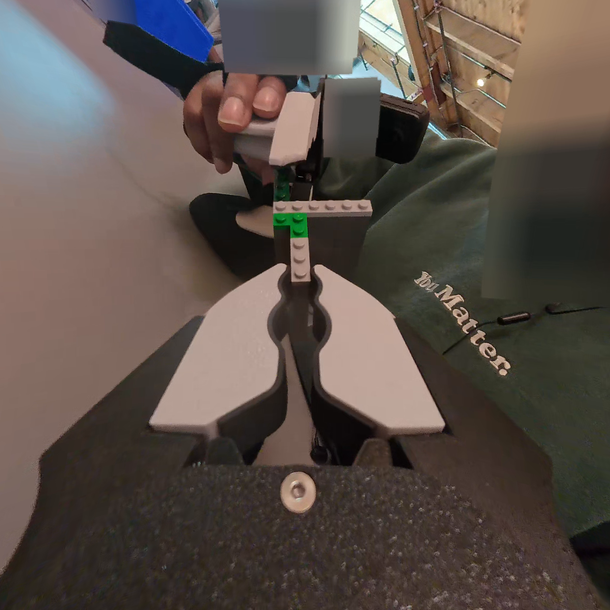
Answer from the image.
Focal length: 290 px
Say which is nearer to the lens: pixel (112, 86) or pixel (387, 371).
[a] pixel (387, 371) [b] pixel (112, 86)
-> [a] pixel (387, 371)
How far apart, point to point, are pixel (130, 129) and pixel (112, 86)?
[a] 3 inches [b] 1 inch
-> [a] 3 inches
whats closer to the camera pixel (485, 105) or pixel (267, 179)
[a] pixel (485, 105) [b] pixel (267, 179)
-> [b] pixel (267, 179)
